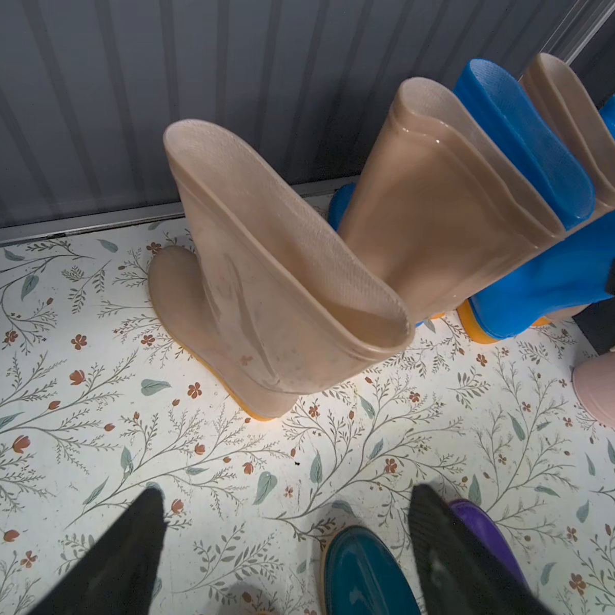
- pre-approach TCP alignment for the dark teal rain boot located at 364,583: right 72 millimetres, then down 258 millimetres
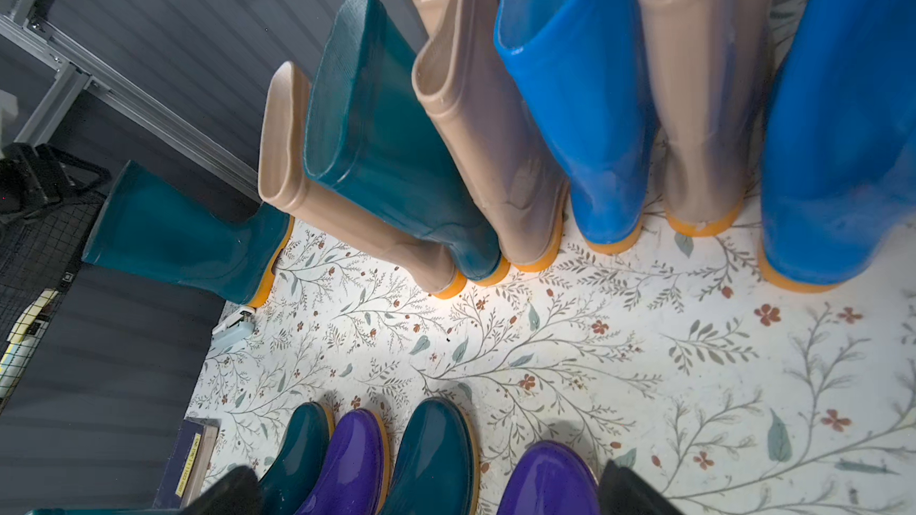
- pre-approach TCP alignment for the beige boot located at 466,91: right 17 millimetres, then up 89 millimetres
